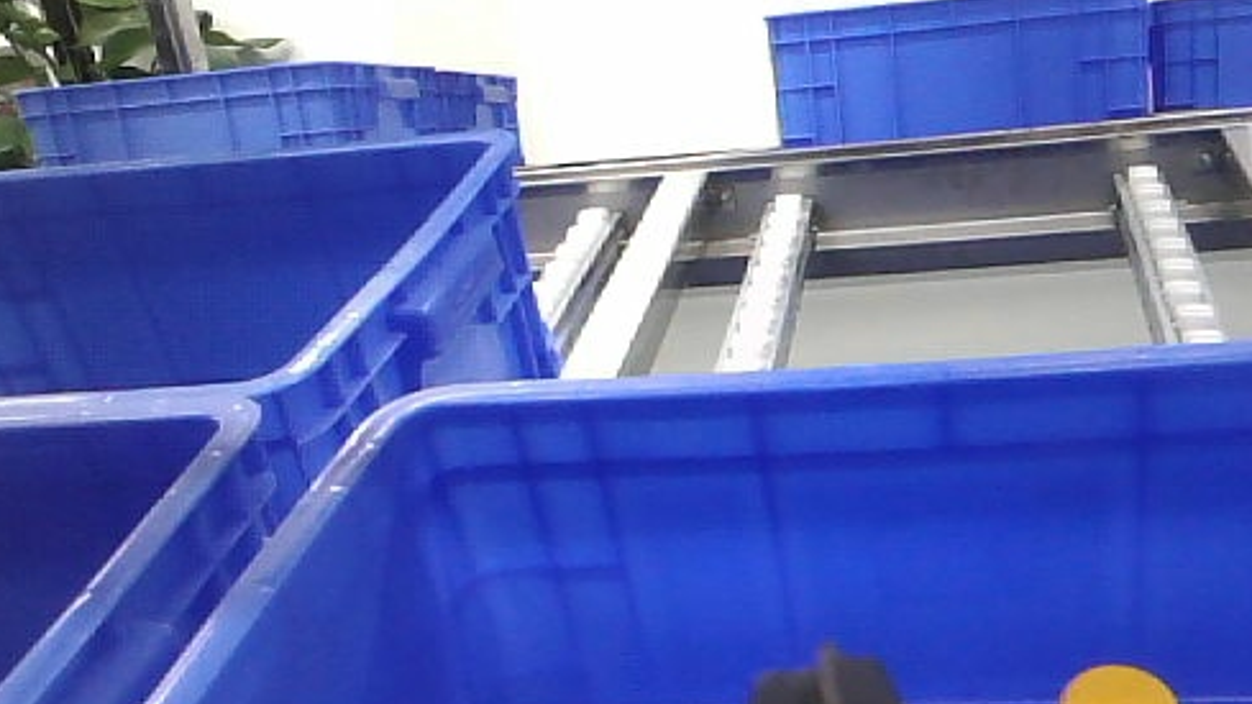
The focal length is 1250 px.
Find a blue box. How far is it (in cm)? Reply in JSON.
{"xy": [1040, 55], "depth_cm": 135.7}
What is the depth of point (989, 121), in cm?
138.5
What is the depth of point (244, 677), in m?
0.364
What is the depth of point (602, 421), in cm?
46.5
